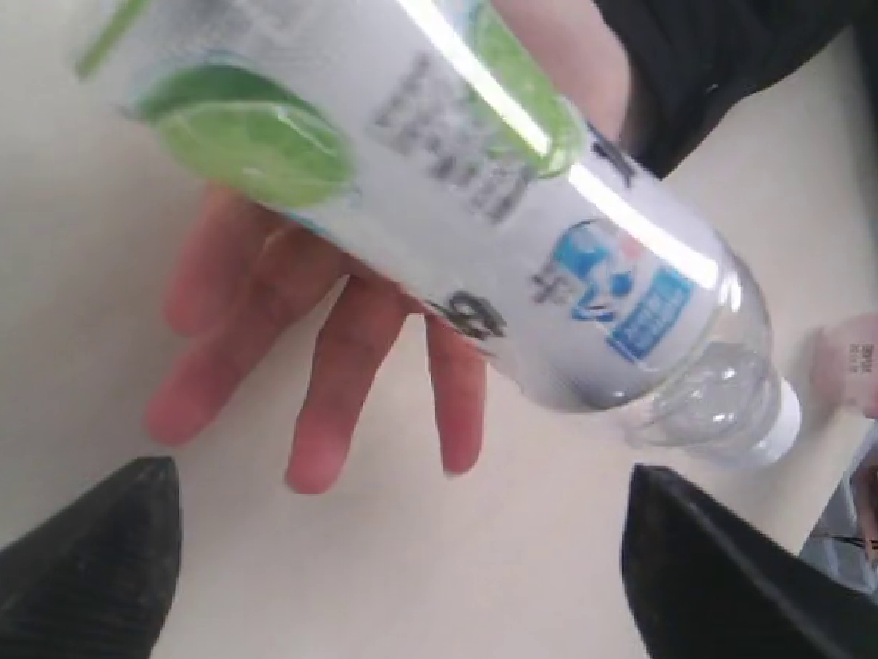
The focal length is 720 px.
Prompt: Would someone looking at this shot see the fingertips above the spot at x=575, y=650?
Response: yes

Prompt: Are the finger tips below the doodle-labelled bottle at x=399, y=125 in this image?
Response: yes

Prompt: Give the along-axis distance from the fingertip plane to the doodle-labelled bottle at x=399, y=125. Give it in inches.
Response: roughly 0.3in

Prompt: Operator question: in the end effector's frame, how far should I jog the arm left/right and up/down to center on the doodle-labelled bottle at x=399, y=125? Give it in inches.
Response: left by 0.1in / up by 2.4in

